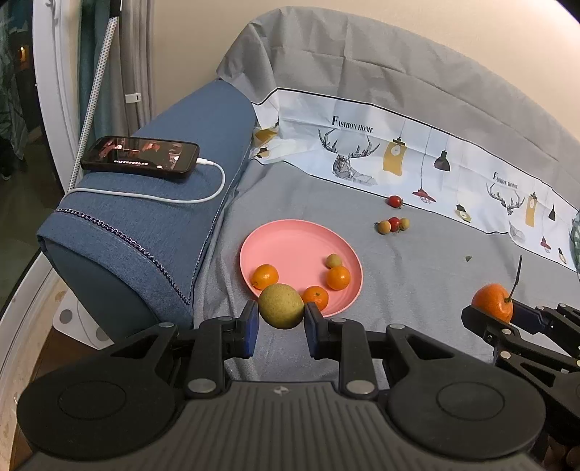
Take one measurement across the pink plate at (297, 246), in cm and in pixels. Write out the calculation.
Actual span ≈ 20.1 cm
Opposite edges: (241, 246), (361, 282)
Span in the image = √((361 − 241)² + (282 − 246)²) = 125 px
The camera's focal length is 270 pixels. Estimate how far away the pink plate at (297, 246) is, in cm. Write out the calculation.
Distance from the camera = focal length × actual span ÷ span in the image = 270 × 20.1 ÷ 125 = 43.4 cm
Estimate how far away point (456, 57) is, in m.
0.554
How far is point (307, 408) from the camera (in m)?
0.053
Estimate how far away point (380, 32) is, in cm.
55.5
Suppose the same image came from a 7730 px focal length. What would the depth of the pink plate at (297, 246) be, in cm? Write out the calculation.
Distance from the camera = focal length × actual span ÷ span in the image = 7730 × 20.1 ÷ 125 = 1243.0 cm
